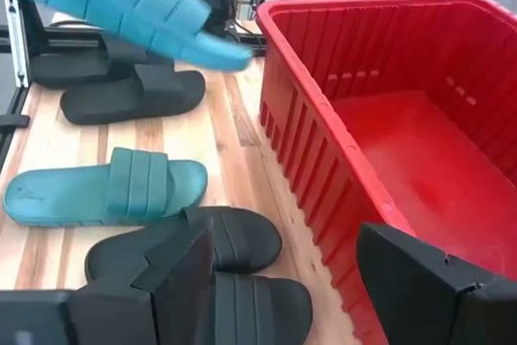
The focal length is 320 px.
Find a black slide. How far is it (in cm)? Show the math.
Location: (159, 92)
Opposite edges: (61, 101), (205, 84)
Apparent size = √((205 − 61)² + (101 − 84)²) = 145 px
Actual size ≈ 25.5 cm
Depth = focal length × actual size ÷ apparent size = 320 × 25.5 ÷ 145 = 56.3 cm
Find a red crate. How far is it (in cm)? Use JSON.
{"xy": [412, 91], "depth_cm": 71.0}
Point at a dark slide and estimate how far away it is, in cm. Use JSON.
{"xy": [247, 237], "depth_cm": 41.7}
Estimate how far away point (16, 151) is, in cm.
47.8
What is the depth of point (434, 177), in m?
0.56
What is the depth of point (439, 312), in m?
0.06
